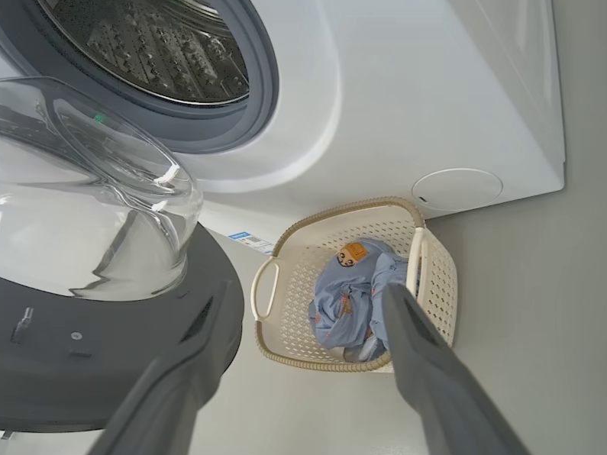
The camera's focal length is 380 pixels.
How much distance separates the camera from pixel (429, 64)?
31.2 centimetres
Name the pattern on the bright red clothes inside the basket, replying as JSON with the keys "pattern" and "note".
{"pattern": null, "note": "The clothes in the basket are greyish blue, not bright red."}
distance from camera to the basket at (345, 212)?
55.1 centimetres
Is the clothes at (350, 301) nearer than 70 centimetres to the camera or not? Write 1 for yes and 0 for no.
1
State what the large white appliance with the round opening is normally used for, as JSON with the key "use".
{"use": "washing clothes"}
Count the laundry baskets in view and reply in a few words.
One basket
